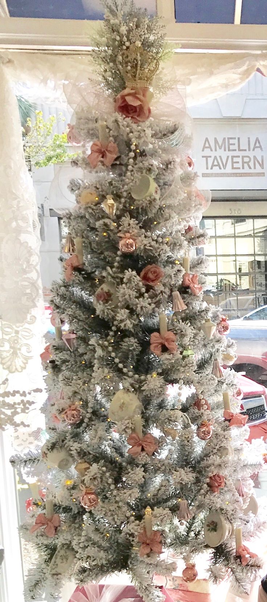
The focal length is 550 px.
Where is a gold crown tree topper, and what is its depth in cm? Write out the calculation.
Pixel: (138, 67)
Opposite edges: (131, 44), (143, 87)
Span in the image = sqrt((143 - 131)^2 + (87 - 44)^2) = 45 px
True span ≈ 14.5 cm
Distance = focal length * true span / span in the image = 550 * 14.5 / 45 = 177.2 cm
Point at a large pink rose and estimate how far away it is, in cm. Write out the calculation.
Pixel: (134, 103)
Opposite edges: (116, 97), (150, 110)
Span in the image = sqrt((150 - 116)^2 + (110 - 97)^2) = 36 px
True span ≈ 11.6 cm
Distance = focal length * true span / span in the image = 550 * 11.6 / 36 = 177.2 cm
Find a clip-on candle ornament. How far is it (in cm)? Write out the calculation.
Pixel: (163, 338)
Opposite edges: (159, 356), (163, 313)
Span in the image = sqrt((163 - 159)^2 + (356 - 313)^2) = 43 px
True span ≈ 13.5 cm
Distance = focal length * true span / span in the image = 550 * 13.5 / 43 = 172.7 cm
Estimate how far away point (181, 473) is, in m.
1.75
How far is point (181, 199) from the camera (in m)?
1.77
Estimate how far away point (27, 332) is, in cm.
214.9
